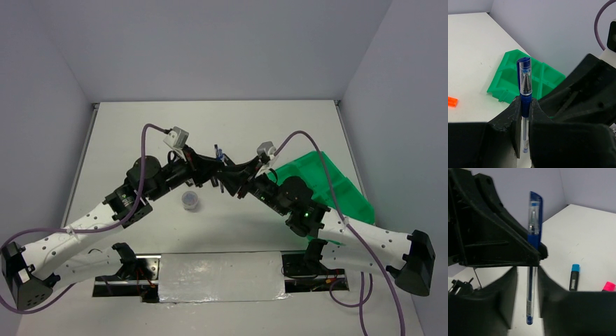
jaw tip to the blue-capped highlighter seen at (574, 277) distance ... 352 mm.
the pink-capped highlighter seen at (608, 286) sideways distance from gripper ... Right: 229 mm.
fingertip approach distance the pink-capped highlighter seen at (608, 286) ... 97 mm.
